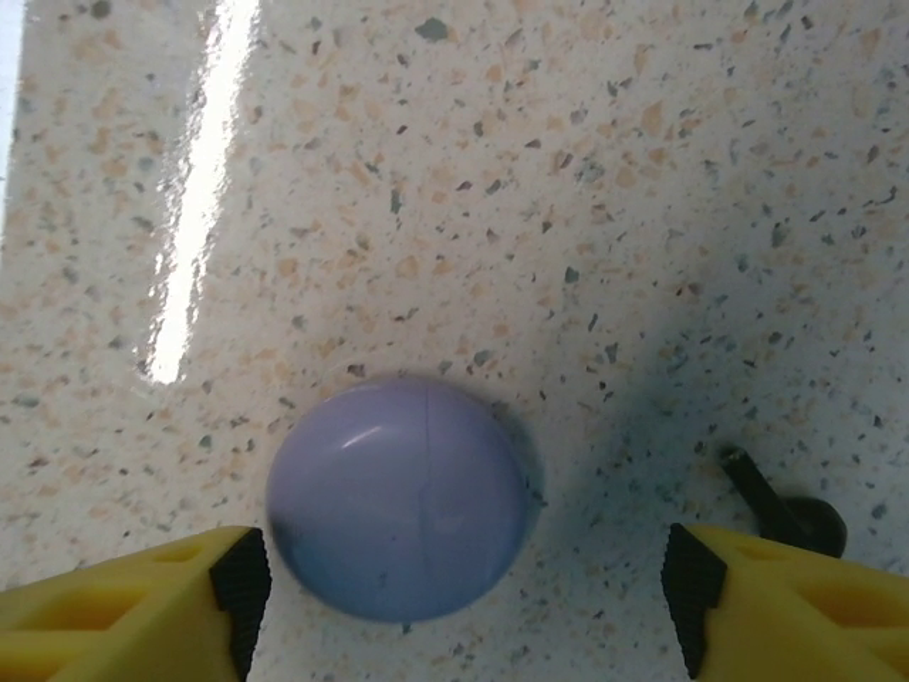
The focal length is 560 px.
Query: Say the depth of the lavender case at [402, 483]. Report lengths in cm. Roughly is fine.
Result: 10cm
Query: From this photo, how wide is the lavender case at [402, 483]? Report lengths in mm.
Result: 49mm
